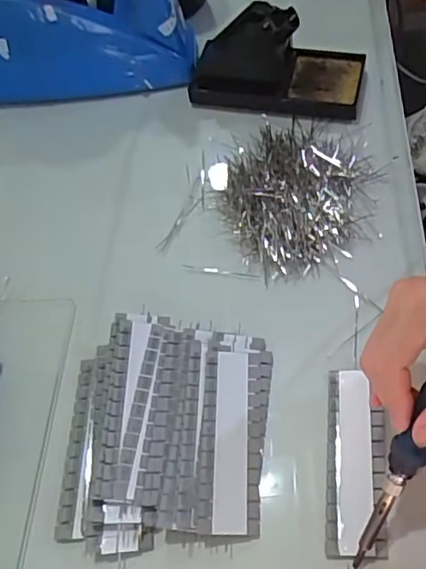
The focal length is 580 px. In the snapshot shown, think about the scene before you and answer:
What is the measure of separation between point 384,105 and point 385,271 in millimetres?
196

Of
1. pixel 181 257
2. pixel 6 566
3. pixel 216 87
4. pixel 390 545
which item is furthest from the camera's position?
pixel 216 87

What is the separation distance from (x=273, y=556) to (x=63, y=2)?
0.484m

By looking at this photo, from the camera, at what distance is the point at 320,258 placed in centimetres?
46.3

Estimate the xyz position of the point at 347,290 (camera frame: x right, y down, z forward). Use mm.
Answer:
(107, 6, 442)

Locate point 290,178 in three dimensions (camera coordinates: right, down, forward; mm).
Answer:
(70, -89, 500)

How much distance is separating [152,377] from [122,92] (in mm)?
321

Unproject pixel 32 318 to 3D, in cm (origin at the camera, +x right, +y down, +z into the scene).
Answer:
(-13.4, 2.9, 47.3)

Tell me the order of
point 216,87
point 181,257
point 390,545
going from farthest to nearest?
point 216,87, point 181,257, point 390,545

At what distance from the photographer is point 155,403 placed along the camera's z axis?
1.308 feet

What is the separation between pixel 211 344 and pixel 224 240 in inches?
4.14

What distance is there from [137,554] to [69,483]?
6.8 cm

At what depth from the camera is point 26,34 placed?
1.848ft

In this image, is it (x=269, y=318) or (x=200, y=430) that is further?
(x=269, y=318)

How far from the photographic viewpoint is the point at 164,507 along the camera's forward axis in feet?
1.172

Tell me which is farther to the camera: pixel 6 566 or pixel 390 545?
pixel 6 566

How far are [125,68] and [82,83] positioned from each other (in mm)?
43

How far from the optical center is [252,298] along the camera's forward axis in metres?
0.455

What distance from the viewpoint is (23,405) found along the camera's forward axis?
0.435 metres

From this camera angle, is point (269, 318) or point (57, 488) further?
point (269, 318)

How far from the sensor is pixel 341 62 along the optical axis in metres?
0.578

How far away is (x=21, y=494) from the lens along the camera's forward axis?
0.396 meters

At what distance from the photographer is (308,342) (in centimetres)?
42.5
